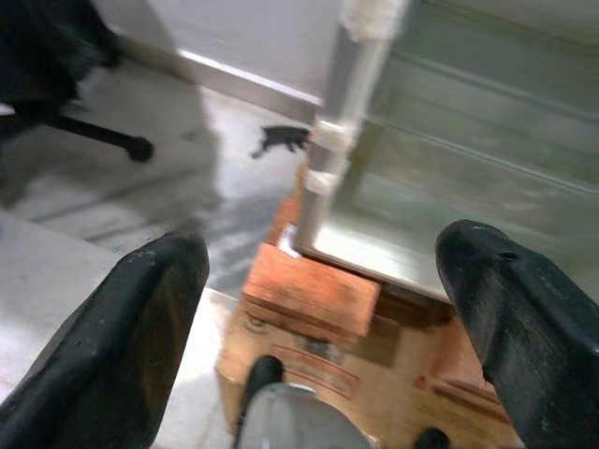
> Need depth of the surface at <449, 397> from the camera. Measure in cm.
Estimated at 70.5cm.
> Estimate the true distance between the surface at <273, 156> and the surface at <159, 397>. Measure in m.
Close to 0.861m.
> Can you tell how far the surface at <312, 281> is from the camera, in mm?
Maybe 604mm.
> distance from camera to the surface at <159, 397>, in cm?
I'd estimate 7.3cm.
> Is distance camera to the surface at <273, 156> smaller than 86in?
yep
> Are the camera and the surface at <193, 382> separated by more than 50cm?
yep
